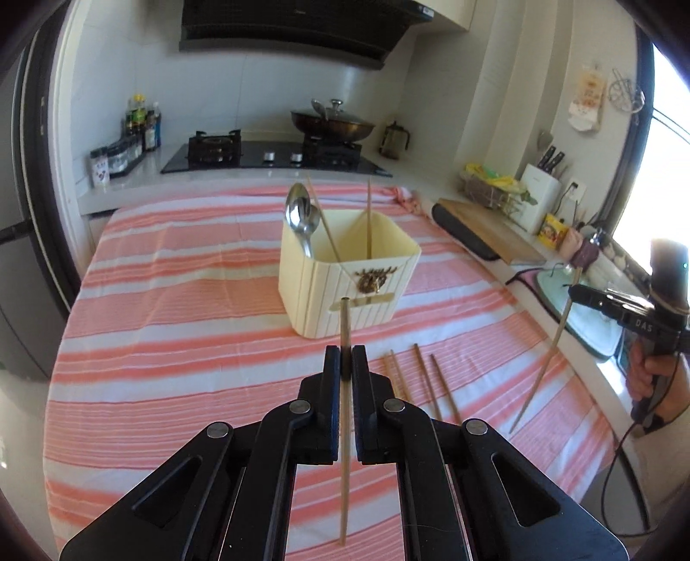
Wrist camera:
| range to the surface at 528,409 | 30.5 cm |
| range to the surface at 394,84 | 104.0 cm |
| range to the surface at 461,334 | 41.0 cm |
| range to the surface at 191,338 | 29.7 cm |
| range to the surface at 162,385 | 23.8 cm |
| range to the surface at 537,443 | 25.6 cm |
